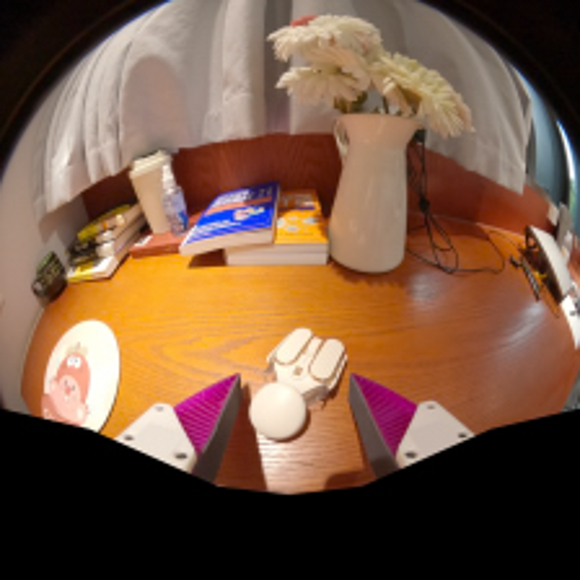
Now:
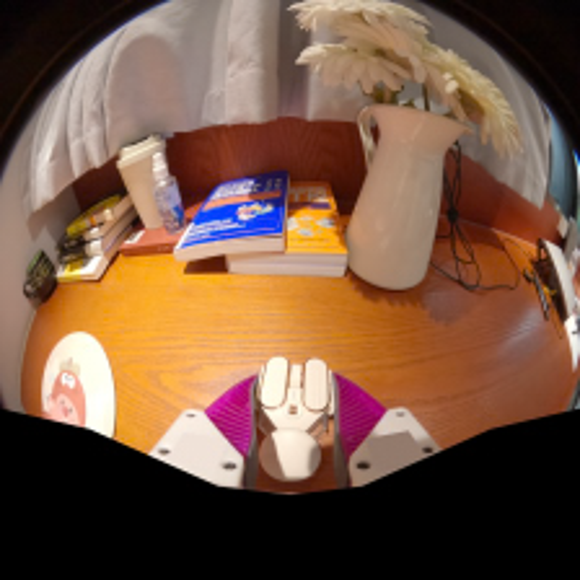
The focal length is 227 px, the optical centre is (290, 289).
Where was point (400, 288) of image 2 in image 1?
[378, 272]
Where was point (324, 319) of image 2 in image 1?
[309, 298]
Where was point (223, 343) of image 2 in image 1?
[221, 318]
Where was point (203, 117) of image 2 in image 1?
[203, 135]
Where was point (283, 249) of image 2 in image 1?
[272, 241]
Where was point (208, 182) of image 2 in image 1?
[209, 193]
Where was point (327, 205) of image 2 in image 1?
[312, 207]
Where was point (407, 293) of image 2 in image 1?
[386, 276]
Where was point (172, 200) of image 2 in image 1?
[178, 206]
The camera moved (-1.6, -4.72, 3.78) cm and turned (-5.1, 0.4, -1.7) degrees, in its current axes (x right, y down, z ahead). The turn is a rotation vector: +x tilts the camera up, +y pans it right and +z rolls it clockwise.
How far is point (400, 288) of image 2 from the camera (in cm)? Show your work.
Same point in image 1: (378, 272)
Lens distortion: too large to triangulate
Estimated depth ≈ 26.3 cm
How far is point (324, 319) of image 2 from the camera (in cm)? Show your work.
Same point in image 1: (309, 298)
Lens distortion: small
With the camera's turn undone = (309, 298) rotated by (5.1, -0.4, 1.7) degrees = (307, 278)
Shift in y = 278 − 319 = -41 px
Pixels from centre = 278 − 289 = -11 px
Depth = (focal length × move down − pixels from centre × move ahead) ÷ shift = (227 × (-4.72) − (-11) × 3.78) ÷ (-41) = (-1071.44 − (-41.58)) ÷ (-41) = -1029.86 ÷ (-41) = 25.1 cm
